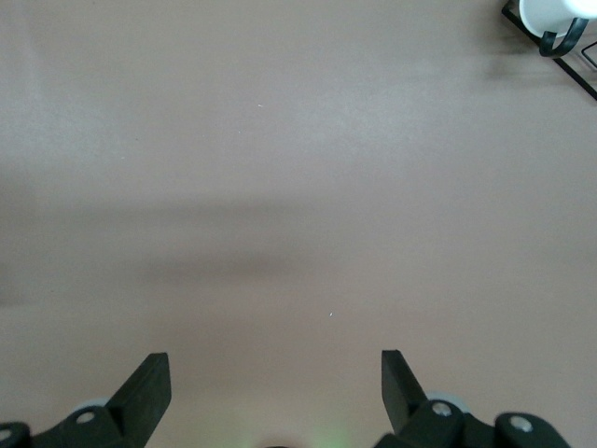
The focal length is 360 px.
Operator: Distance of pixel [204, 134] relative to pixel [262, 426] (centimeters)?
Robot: 54.8 centimeters.
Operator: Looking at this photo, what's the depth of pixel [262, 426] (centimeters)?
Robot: 68.9 centimeters.
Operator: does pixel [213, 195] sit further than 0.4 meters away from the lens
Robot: Yes.
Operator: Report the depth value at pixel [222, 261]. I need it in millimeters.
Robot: 621 millimeters.
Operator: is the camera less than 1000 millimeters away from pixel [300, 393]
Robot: Yes.
